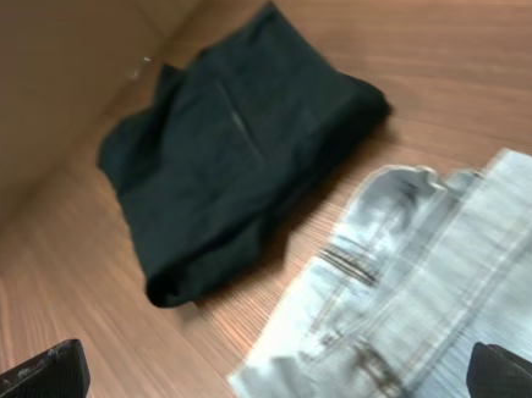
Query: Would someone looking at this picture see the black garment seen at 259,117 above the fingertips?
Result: yes
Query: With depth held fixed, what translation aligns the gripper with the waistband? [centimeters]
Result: right: 2.6; down: 7.4
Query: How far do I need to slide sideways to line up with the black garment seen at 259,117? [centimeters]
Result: left: 2.8
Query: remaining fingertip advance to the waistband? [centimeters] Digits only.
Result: 7.0
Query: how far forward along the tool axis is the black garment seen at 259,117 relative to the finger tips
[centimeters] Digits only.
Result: 30.5
